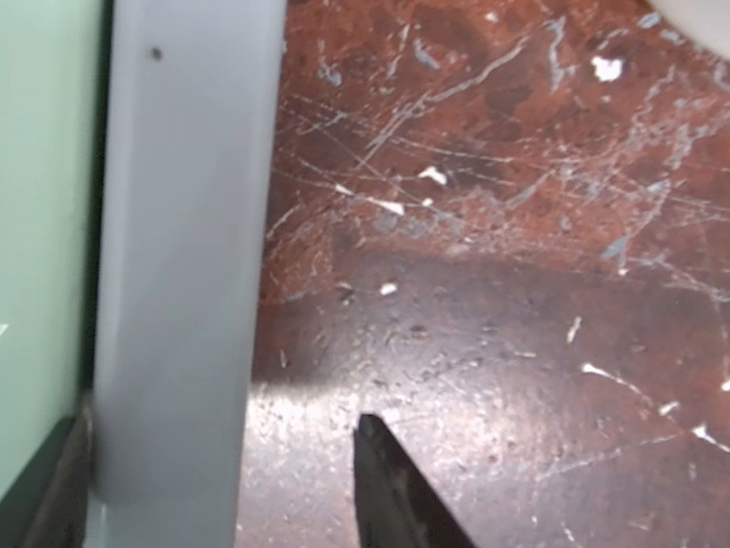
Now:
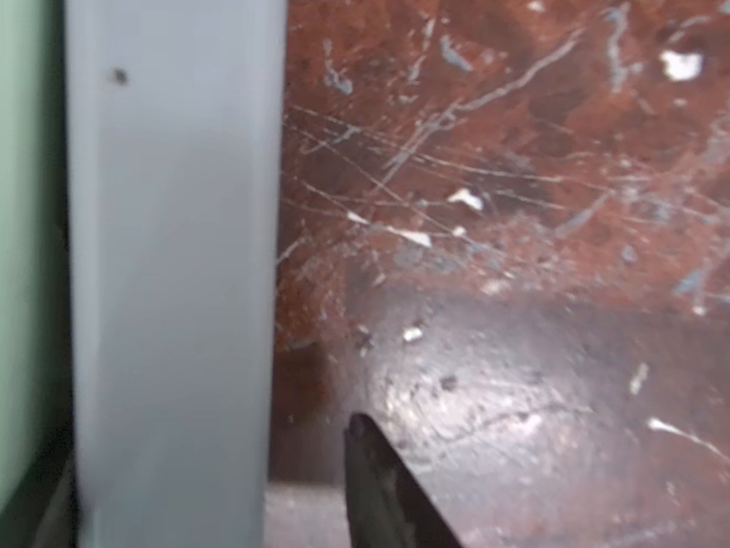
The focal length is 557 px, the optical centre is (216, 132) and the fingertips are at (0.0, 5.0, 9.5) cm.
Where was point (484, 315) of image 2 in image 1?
[448, 274]
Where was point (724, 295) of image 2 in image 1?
[643, 259]
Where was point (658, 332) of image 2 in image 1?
[590, 290]
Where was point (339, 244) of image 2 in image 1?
[328, 211]
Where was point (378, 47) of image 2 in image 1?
[362, 47]
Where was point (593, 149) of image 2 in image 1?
[536, 136]
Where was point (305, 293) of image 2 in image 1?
[298, 253]
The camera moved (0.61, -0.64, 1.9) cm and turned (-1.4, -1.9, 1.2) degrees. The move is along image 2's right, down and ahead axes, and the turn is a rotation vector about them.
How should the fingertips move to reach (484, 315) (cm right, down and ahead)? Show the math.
In image 1: (448, 274)
Lens distortion: small
Without the rotation = (448, 274) rotated by (1.4, 1.9, -1.2) degrees = (471, 256)
Shift in y = 256 - 315 = -59 px
Pixels from centre = 256 - 132 = 124 px
Depth = (focal length * move down - pixels from centre * move ahead) / shift = (557 * (-0.64) - 124 * 1.9) / (-59) = (-356.48 - 235.6) / (-59) = -592.08 / (-59) = 10.0 cm
Right of the camera ≈ 4.8 cm
Down from the camera ≈ 3.1 cm
Offset = (right, down, depth) - fingertips = (4.8, 3.1, 10.0) - (0.0, 5.0, 9.5) = (4.8, -1.9, 0.5) cm
Is that point where the fingertips would close? maybe
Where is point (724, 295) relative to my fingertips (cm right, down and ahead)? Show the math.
In image 1: (643, 259)
Lens distortion: small
Without the rotation = (643, 259) rotated by (1.4, 1.9, -1.2) degrees = (673, 239)
Shift in y = 239 - 295 = -56 px
Pixels from centre = 239 - 132 = 107 px
Depth = (focal length * move down - pixels from centre * move ahead) / shift = (557 * (-0.64) - 107 * 1.9) / (-56) = (-356.48 - 203.3) / (-56) = -559.78 / (-56) = 10.0 cm
Right of the camera ≈ 9.1 cm
Down from the camera ≈ 2.7 cm
Offset = (right, down, depth) - fingertips = (9.1, 2.7, 10.0) - (0.0, 5.0, 9.5) = (9.1, -2.3, 0.5) cm
Is that point where the fingertips would close? no
